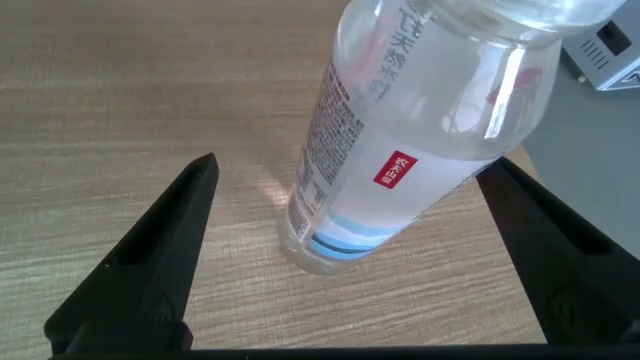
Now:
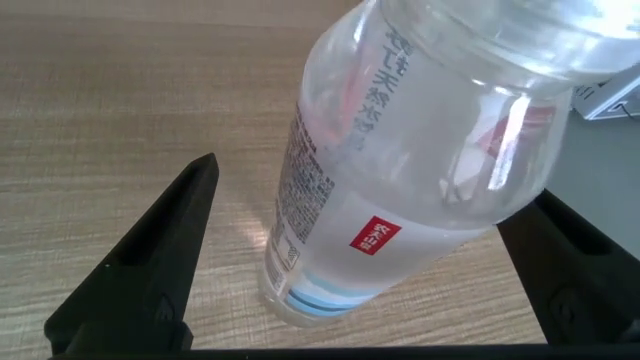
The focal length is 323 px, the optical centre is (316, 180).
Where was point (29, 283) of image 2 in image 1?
[78, 234]
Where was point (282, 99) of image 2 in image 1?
[296, 68]
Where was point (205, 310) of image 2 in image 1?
[233, 259]
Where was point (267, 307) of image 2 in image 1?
[288, 257]
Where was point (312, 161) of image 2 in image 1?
[344, 107]
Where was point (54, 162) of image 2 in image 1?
[88, 128]
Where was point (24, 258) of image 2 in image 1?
[72, 213]
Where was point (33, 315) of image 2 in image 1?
[85, 261]
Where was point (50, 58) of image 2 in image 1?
[75, 30]
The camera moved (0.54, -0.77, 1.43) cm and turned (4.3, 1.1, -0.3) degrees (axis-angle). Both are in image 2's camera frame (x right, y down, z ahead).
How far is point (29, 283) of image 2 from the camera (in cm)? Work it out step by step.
Match in image 1: (78, 234)
Lens distortion: small
Corrected for the turn = (78, 234) rotated by (-4.3, -1.1, 0.3) degrees = (64, 259)
Parallax in x = 64 - 29 = 35 px
Pixels from centre = 64 - 316 = -252 px
Depth = (focal length × move right - pixels from centre × move ahead) / parallax = (323 × 0.54 - (-252) × 1.43) / 35 = (174.42 - (-360.36)) / 35 = 534.78 / 35 = 15.3 cm
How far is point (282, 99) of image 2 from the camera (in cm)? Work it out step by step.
Match in image 1: (296, 68)
Lens distortion: small
Corrected for the turn = (296, 68) rotated by (-4.3, -1.1, 0.3) degrees = (291, 94)
Parallax in x = 291 - 282 = 9 px, too small to triangulate
Depth ≈ 24.8 cm
